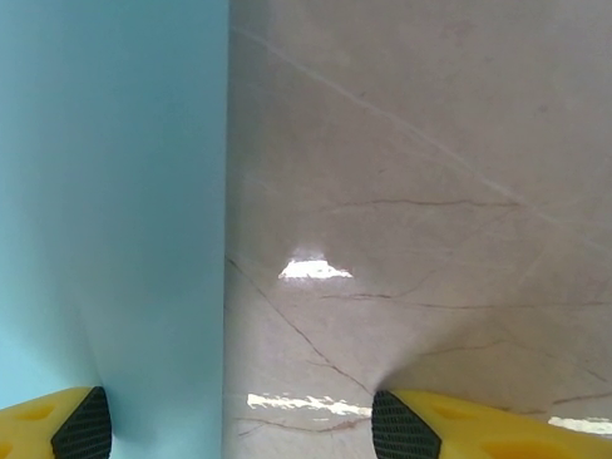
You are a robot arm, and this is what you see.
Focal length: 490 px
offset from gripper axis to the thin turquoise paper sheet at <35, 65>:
Left: 0.033 meters / up: 0.061 meters.
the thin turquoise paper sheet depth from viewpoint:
0.077 meters.
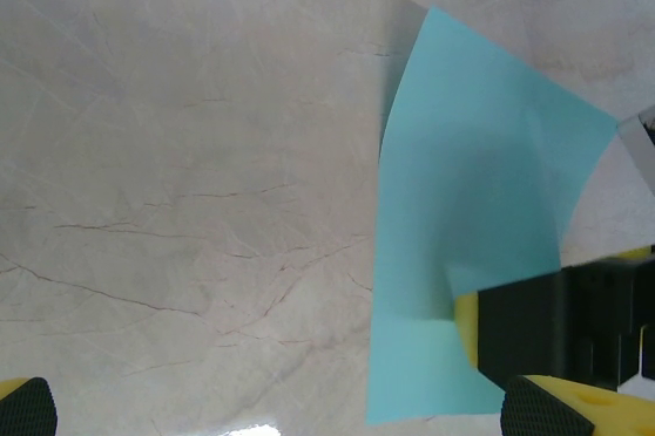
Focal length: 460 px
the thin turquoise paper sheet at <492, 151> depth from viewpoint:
0.260 meters.
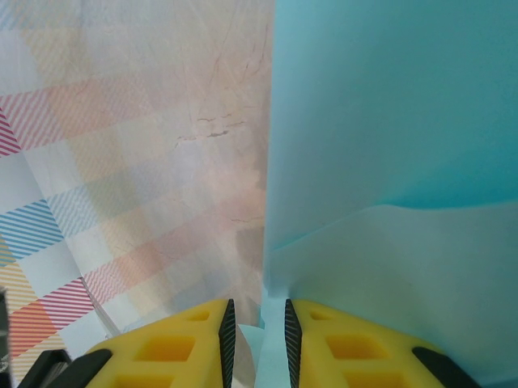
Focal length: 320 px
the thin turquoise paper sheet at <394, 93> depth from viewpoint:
0.049 meters.
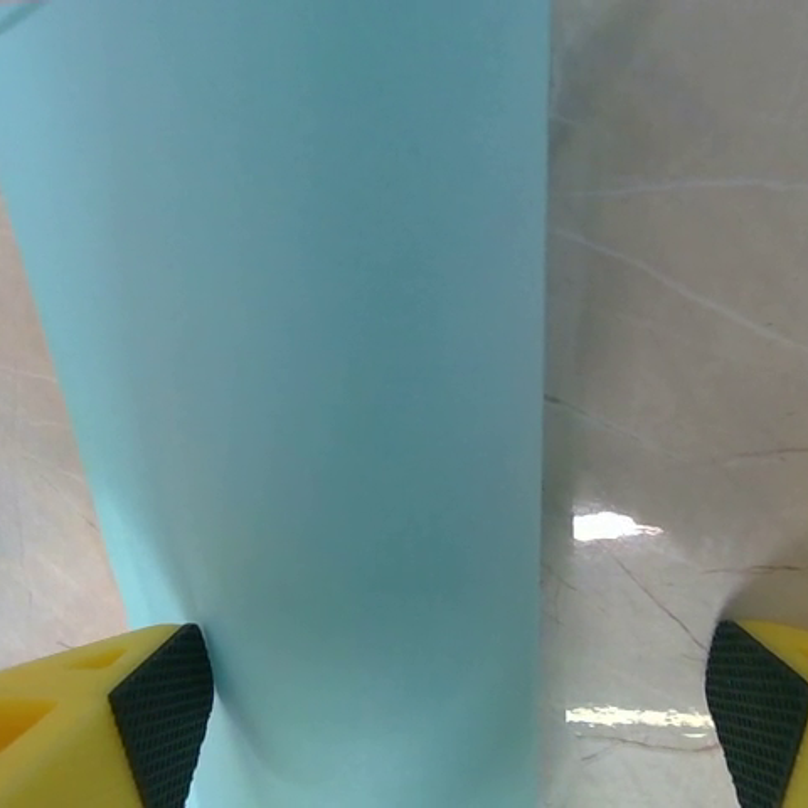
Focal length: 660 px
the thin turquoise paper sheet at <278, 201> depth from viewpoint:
0.081 meters.
